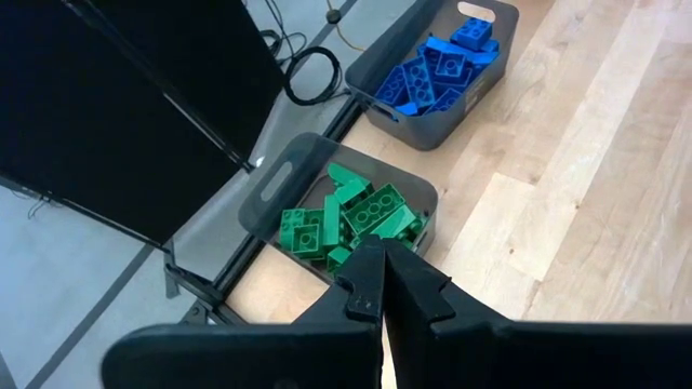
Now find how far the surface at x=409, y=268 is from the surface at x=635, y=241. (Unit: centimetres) Approximately 37 cm.
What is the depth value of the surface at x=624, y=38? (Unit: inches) Approximately 18 in.
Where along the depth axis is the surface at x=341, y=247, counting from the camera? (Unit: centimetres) Approximately 39 cm.
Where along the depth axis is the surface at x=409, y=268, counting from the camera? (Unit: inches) Approximately 3 in.
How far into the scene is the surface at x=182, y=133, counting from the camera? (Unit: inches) Approximately 54 in.
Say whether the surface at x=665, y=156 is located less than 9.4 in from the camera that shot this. No.
